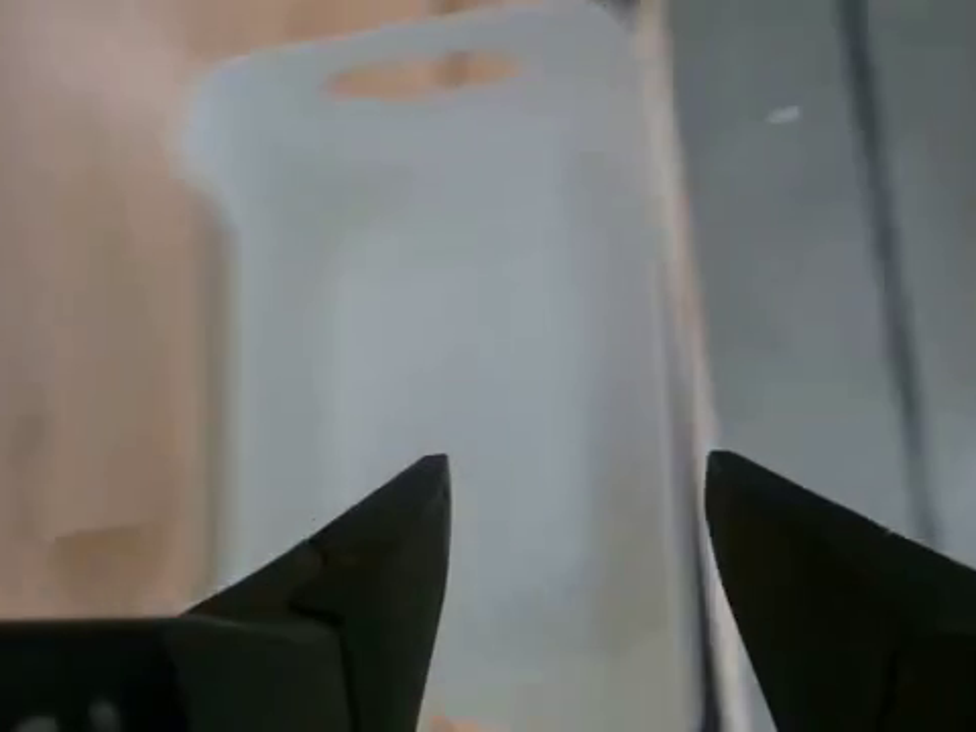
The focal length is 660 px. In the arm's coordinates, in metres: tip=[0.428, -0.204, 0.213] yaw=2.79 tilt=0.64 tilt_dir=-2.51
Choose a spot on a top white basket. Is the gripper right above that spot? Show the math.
Top white basket: pixel (450, 306)
Going straight down, the gripper lands at: (370, 473)
Offset right in the picture ~ 0.033 m
Offset up in the picture ~ 0.080 m
Picture right, in the arm's axes = (cos(yaw), sin(yaw)) = (cos(2.79), sin(2.79)) = (-0.939, 0.344)
Picture up, in the arm's axes = (-sin(yaw), cos(yaw)) = (-0.344, -0.939)
Move = offset right * picture right + offset up * picture up = 0.033 * (-0.939, 0.344) + 0.080 * (-0.344, -0.939) = (-0.059, -0.064) m
New position = tip + move = (0.428, -0.204) + (-0.059, -0.064) = (0.369, -0.268) m
Length of the move = sqrt((-0.059)**2 + (-0.064)**2) = 0.087 m
Lined up (within 0.02 m)? 0.087 >= 0.02, so no
